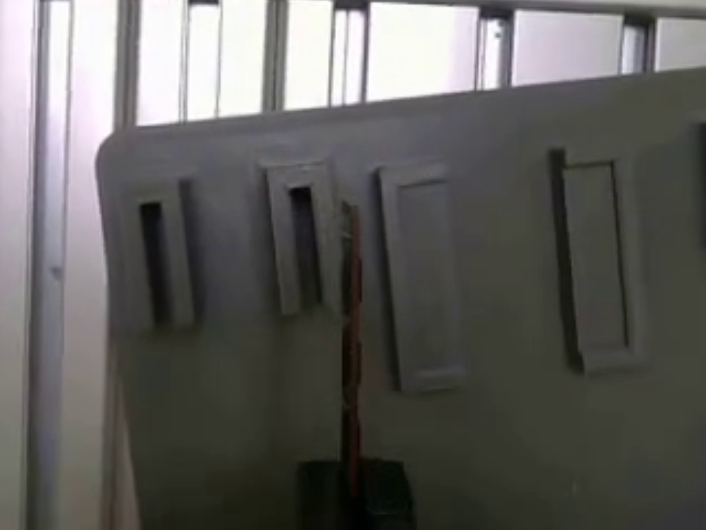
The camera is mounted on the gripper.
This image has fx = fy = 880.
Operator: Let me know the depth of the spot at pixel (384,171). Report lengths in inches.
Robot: That's 8.8 in.
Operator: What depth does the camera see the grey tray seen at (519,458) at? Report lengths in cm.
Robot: Maybe 24.0 cm.
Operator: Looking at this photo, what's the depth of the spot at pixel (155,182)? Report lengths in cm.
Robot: About 21.4 cm from the camera.
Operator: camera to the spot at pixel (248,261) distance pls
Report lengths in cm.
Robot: The spot at pixel (248,261) sits about 22.6 cm away.
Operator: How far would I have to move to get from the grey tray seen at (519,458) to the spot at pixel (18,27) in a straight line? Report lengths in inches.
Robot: roughly 6.9 in
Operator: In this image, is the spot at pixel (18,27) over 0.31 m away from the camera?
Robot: No.
